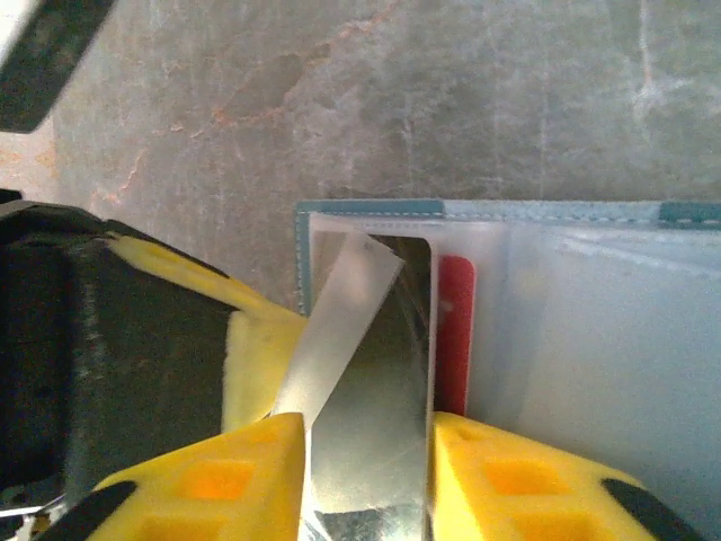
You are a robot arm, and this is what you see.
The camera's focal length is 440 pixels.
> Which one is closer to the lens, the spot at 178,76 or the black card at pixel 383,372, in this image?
The black card at pixel 383,372.
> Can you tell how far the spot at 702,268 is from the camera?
65 millimetres.
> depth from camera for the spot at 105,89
278 millimetres.
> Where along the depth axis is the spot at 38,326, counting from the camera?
90 millimetres.
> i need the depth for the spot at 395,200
112 millimetres.
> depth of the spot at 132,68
238 millimetres.
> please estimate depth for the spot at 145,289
92 millimetres.
